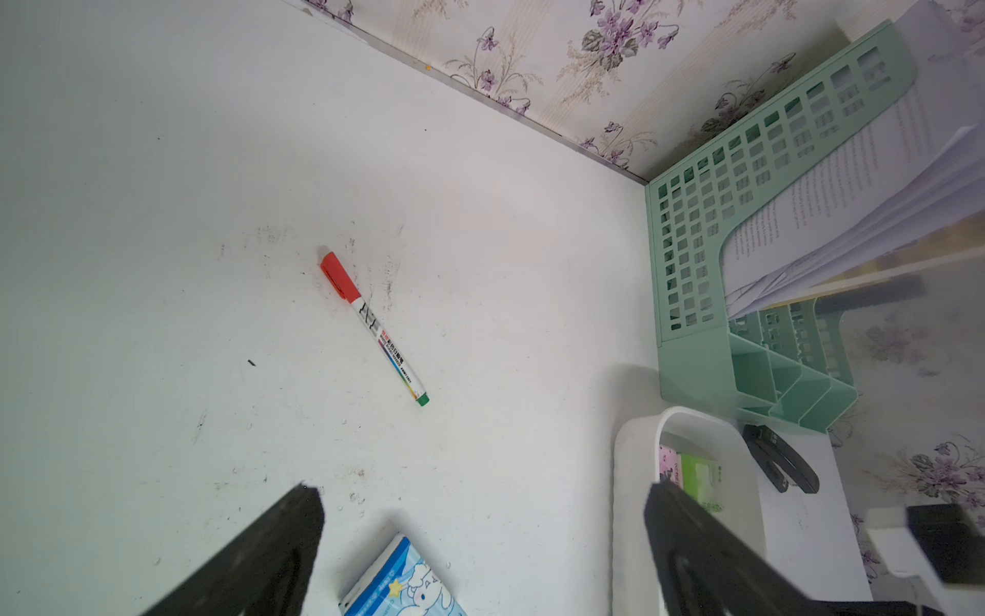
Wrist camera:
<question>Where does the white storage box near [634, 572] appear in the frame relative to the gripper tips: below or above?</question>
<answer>Below.</answer>
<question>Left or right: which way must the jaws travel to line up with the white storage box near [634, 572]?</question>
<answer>Right.</answer>
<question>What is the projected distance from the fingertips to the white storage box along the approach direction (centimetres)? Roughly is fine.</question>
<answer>12 centimetres.</answer>
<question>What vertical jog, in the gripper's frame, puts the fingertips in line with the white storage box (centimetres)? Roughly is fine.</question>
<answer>26 centimetres down.</answer>
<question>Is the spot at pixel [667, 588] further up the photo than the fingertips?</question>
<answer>No.</answer>
